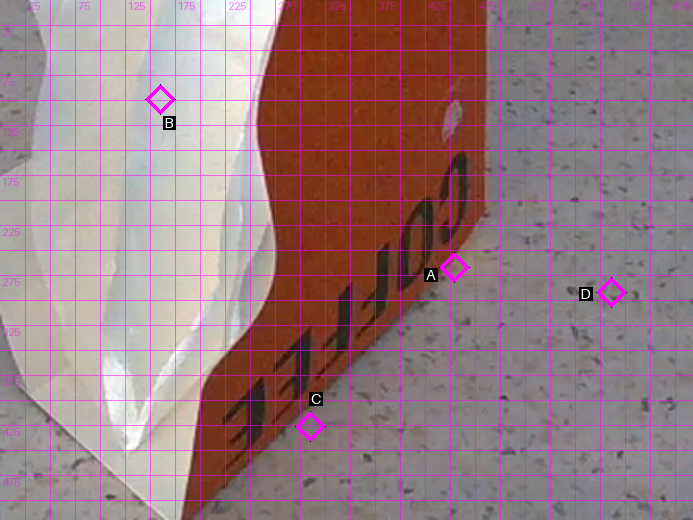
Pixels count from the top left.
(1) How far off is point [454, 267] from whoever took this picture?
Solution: ~246 millimeters
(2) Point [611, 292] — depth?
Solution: ~246 millimeters
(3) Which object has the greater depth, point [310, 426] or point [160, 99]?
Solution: Point [310, 426]
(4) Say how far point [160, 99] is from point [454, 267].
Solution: ~119 millimeters
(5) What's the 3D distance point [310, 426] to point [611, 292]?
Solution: ~97 millimeters
